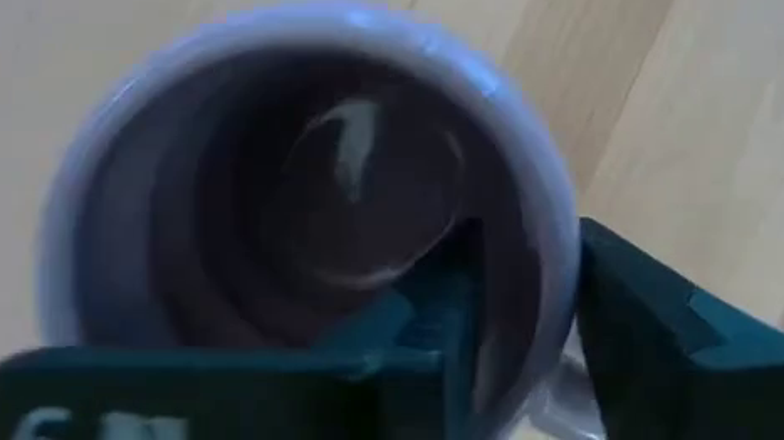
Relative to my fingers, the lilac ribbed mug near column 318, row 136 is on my left.
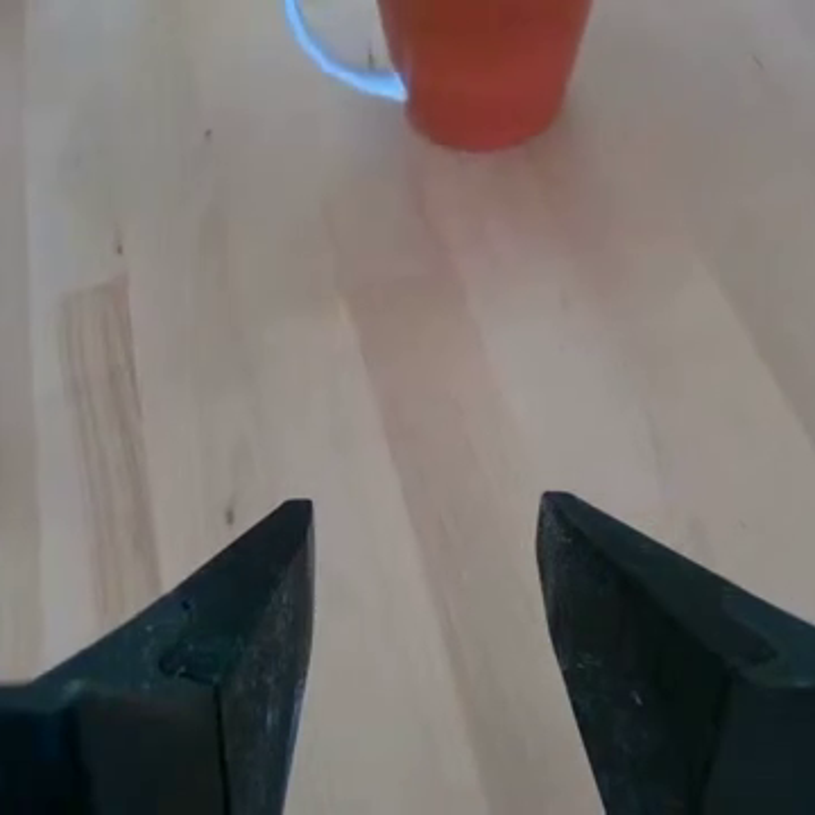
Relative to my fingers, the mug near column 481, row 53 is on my right.
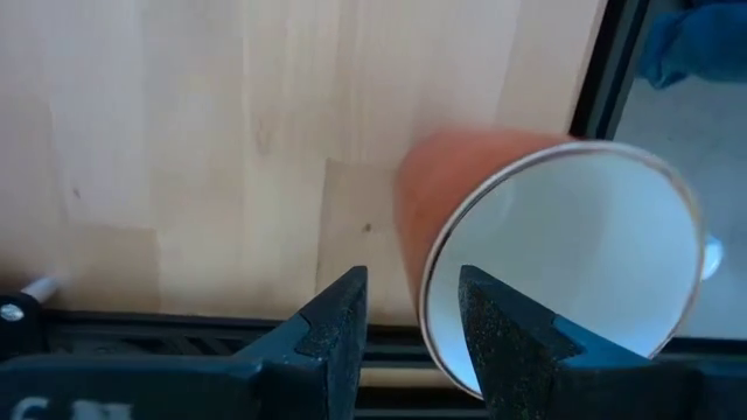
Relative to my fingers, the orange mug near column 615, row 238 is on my right.
